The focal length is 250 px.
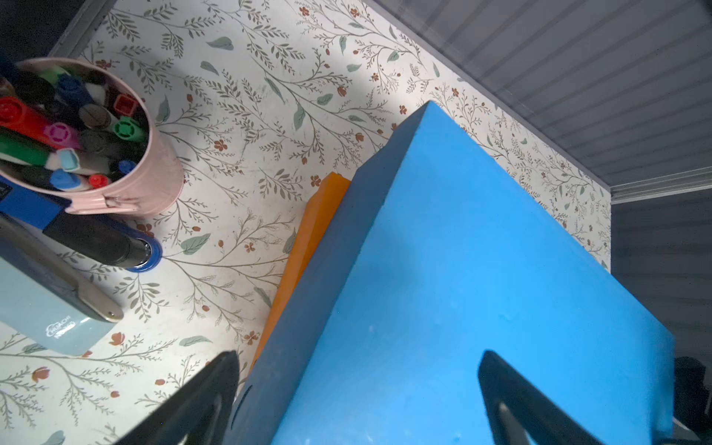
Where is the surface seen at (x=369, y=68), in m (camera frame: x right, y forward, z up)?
(0.025, 0.429, 0.249)

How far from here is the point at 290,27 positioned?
37.8 centimetres

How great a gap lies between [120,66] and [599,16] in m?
0.696

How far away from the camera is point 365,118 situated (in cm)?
41.3

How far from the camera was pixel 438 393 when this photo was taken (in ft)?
0.455

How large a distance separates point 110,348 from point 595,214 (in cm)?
99.8

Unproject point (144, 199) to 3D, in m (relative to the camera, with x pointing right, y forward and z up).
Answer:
(-0.194, 0.229, 0.020)

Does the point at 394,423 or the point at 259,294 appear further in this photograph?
the point at 259,294

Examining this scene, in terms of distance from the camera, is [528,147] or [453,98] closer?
[453,98]

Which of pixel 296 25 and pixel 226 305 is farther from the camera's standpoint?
pixel 296 25

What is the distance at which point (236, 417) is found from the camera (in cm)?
16.1

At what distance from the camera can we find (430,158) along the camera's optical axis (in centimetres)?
16.3

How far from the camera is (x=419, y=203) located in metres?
0.153

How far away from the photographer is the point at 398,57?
0.458 metres

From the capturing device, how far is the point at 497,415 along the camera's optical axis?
0.273ft

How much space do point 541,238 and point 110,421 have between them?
428 mm

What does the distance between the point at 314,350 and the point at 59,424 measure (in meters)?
0.305

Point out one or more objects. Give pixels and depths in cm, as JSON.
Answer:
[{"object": "blue shoebox", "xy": [462, 289], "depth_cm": 15.6}]
